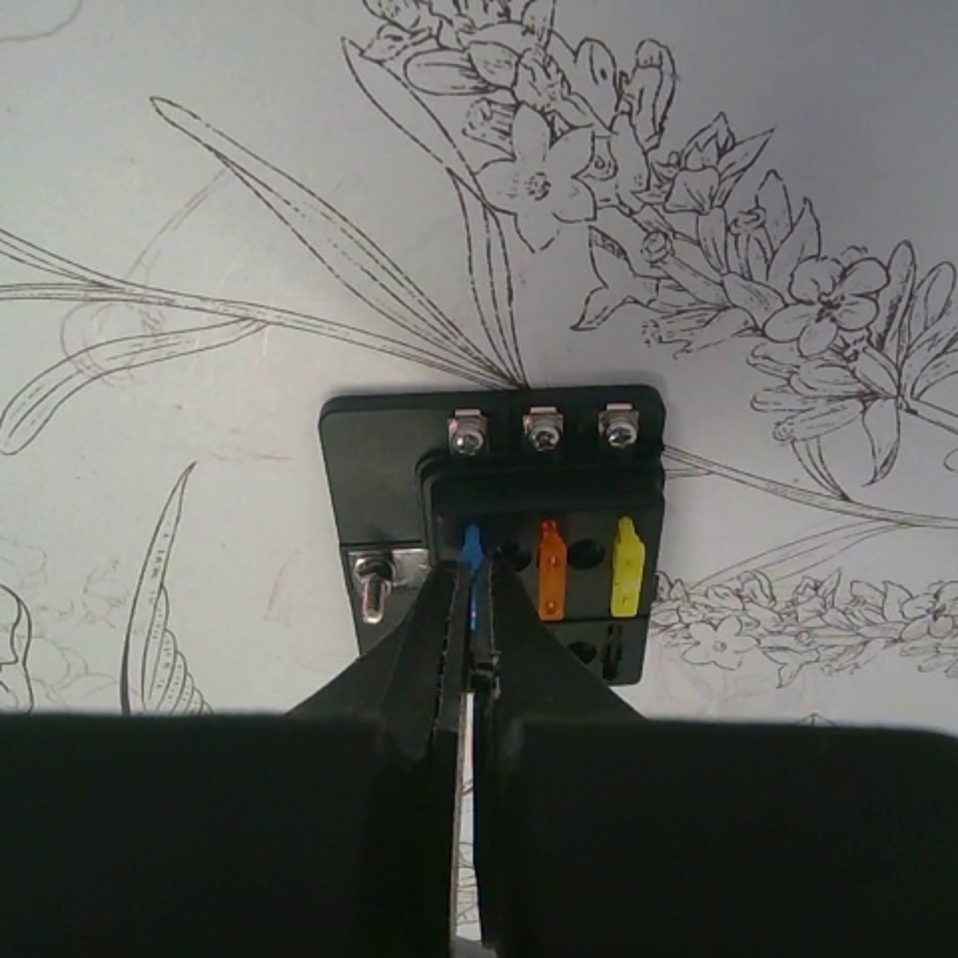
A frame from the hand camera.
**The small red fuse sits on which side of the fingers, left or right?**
Right

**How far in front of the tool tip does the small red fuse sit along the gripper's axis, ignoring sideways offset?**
About 0.4 inches

